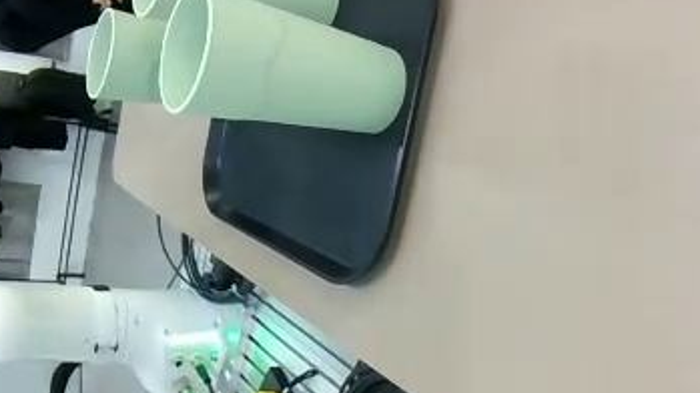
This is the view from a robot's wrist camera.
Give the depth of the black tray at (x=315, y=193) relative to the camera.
Roughly 24 in.
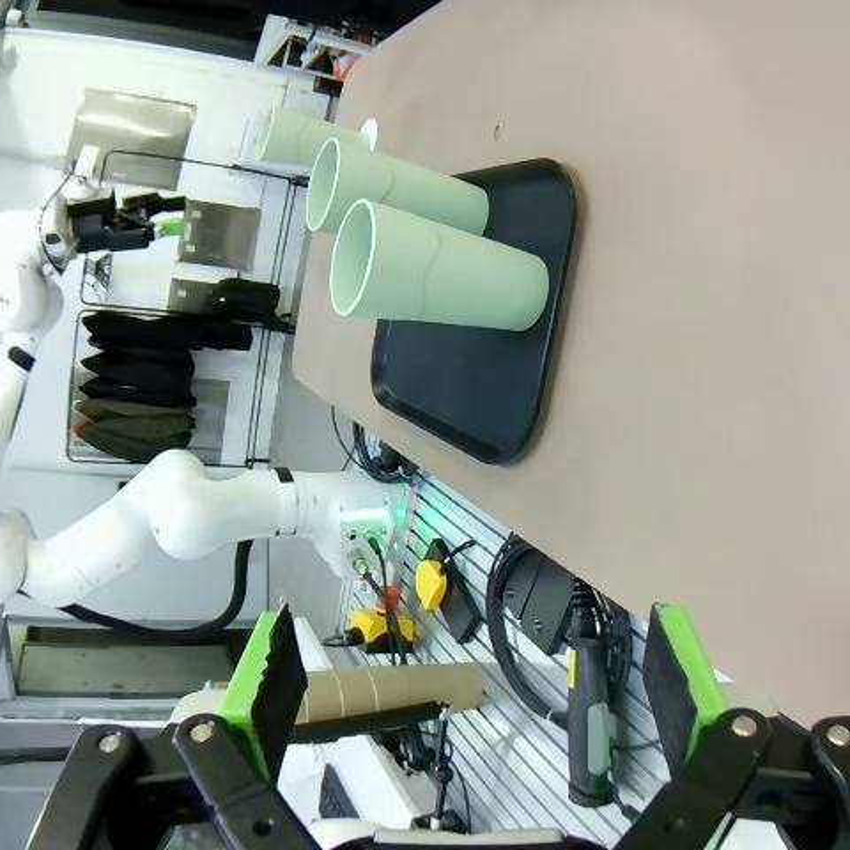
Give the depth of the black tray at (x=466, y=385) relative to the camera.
Roughly 24 in.
